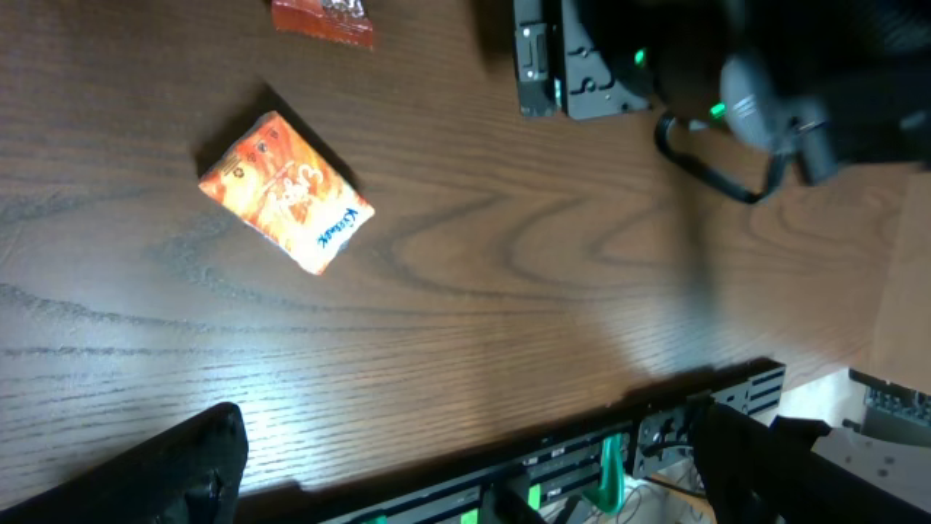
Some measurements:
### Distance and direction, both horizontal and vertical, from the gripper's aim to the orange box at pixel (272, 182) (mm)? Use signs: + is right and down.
(-96, -5)

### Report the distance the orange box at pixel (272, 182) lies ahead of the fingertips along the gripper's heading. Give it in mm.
156

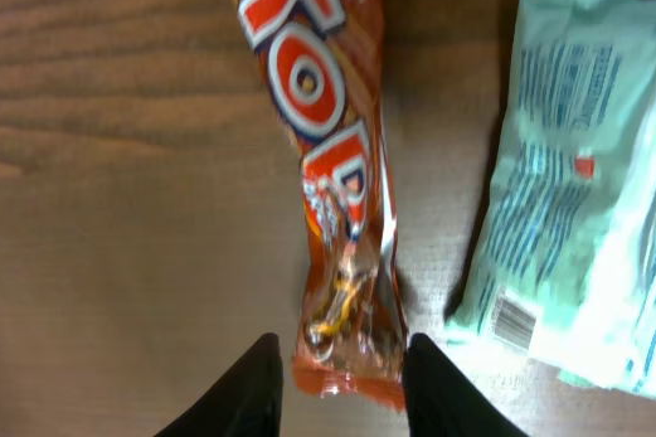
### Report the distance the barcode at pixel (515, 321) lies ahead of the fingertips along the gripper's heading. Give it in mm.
26

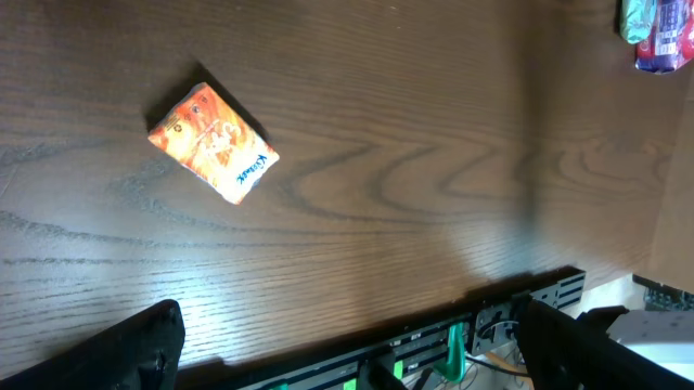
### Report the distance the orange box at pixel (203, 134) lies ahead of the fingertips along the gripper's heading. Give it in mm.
156

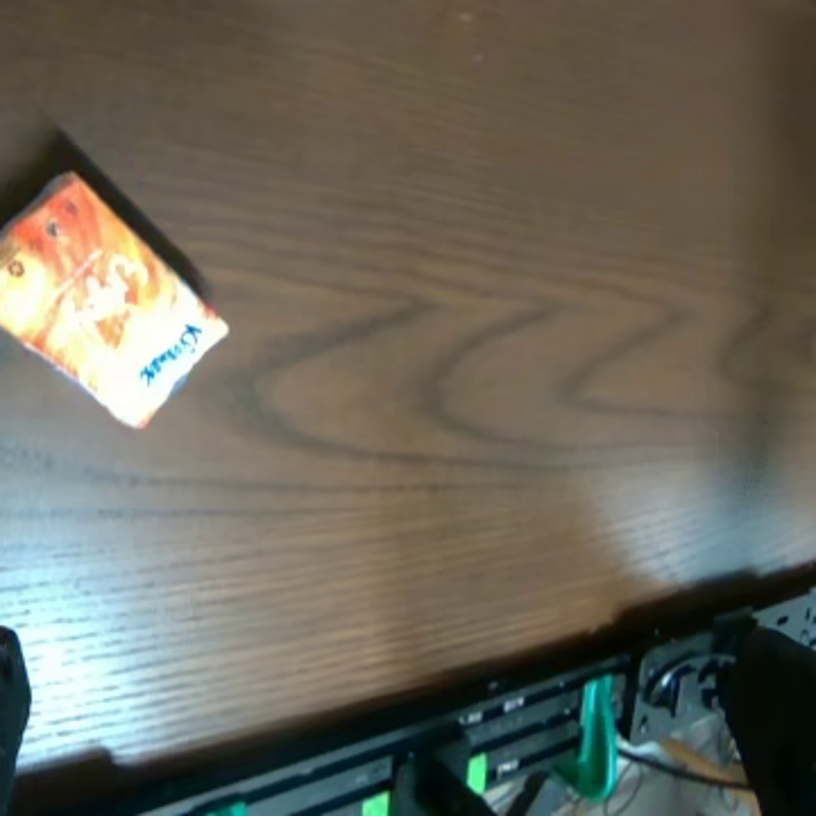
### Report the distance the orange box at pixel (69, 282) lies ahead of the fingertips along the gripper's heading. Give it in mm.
156

